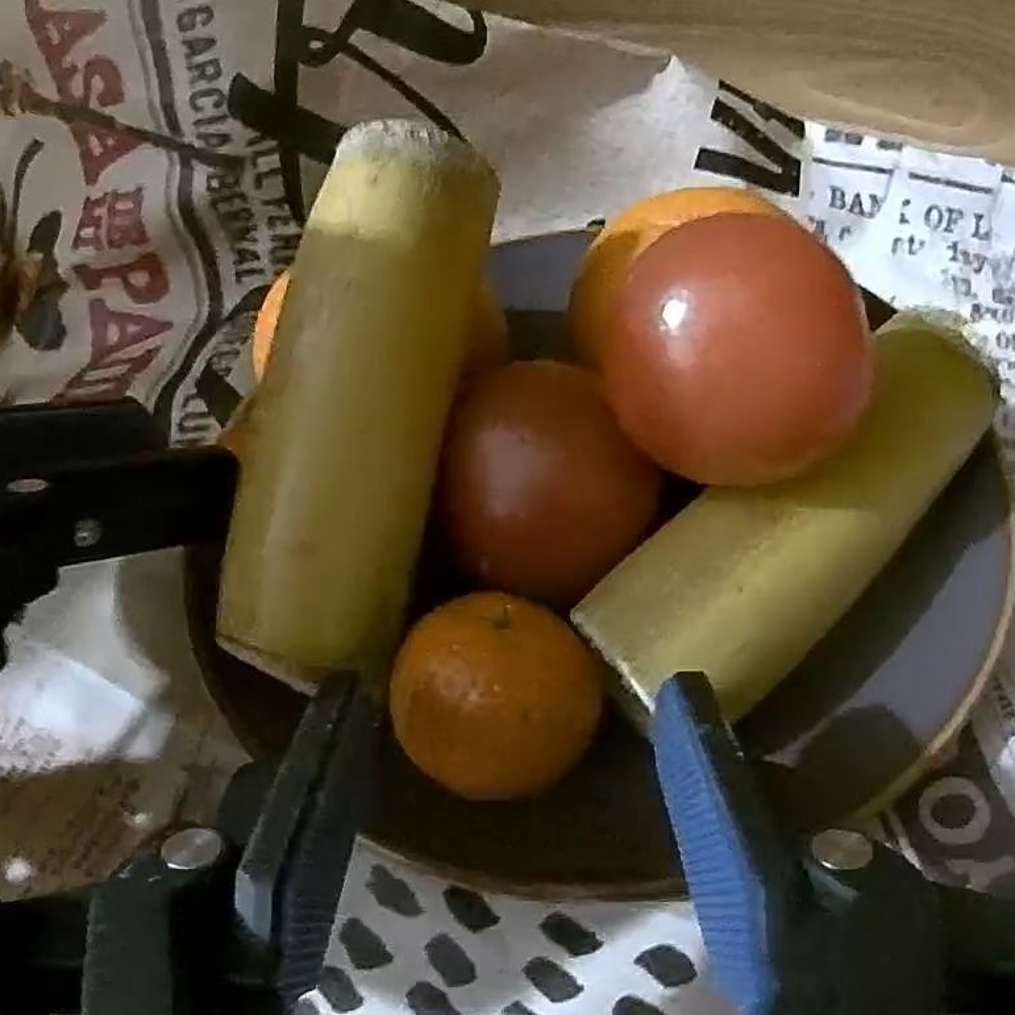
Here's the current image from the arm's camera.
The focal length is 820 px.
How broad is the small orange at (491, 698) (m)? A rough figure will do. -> Looks like 0.04 m.
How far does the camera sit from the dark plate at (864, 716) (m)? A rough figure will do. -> Roughly 0.14 m.
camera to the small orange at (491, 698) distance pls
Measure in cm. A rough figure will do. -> 13 cm, roughly.
